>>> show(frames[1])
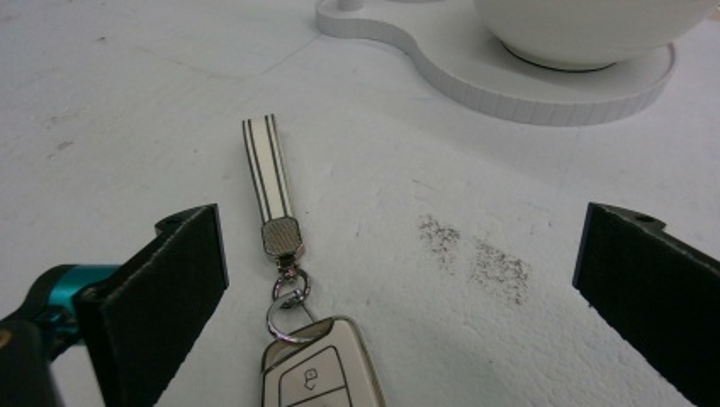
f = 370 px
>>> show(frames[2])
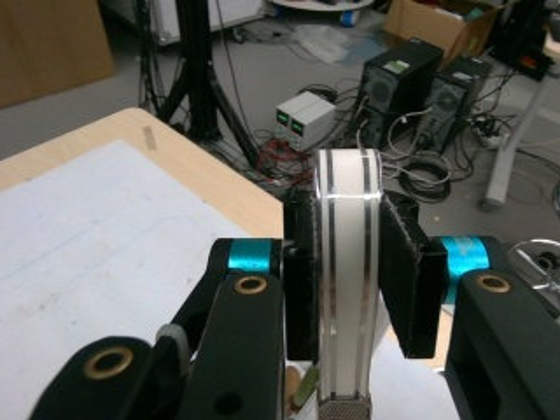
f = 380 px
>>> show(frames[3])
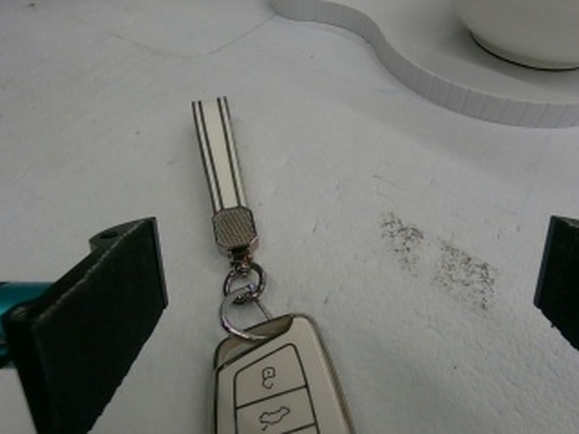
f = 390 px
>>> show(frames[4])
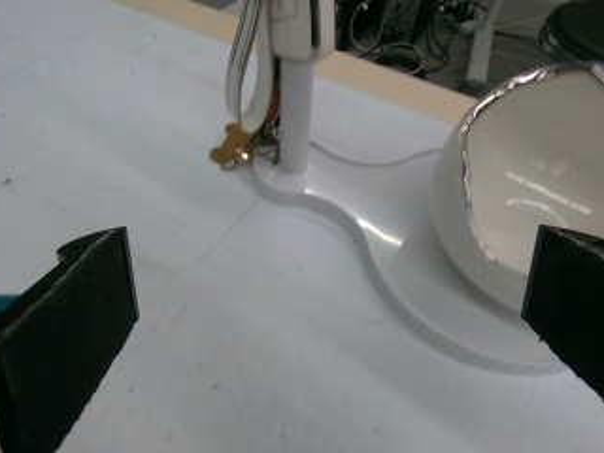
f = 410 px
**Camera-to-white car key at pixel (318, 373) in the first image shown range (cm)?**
11.3 centimeters

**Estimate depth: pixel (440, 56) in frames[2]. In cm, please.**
156.2 centimeters

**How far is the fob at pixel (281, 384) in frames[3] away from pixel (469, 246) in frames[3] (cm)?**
9.5 centimeters

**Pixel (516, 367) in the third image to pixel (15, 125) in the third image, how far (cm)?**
25.7 centimeters

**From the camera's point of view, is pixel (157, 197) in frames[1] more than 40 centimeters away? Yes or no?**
no

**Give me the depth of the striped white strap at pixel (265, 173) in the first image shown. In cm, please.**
17.2 centimeters

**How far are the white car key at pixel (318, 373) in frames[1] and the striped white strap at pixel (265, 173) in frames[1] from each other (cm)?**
9.4 centimeters

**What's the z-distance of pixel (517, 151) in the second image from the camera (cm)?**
170.1 centimeters

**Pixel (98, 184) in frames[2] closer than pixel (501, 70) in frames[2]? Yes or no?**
yes

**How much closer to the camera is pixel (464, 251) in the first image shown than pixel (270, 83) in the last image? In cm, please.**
8.4 centimeters

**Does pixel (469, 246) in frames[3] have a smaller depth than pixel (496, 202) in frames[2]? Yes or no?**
yes

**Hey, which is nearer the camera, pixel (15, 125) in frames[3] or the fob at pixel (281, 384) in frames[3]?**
the fob at pixel (281, 384) in frames[3]

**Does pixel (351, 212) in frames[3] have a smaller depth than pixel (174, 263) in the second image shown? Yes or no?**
yes

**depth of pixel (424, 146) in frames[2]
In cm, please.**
166.7 centimeters

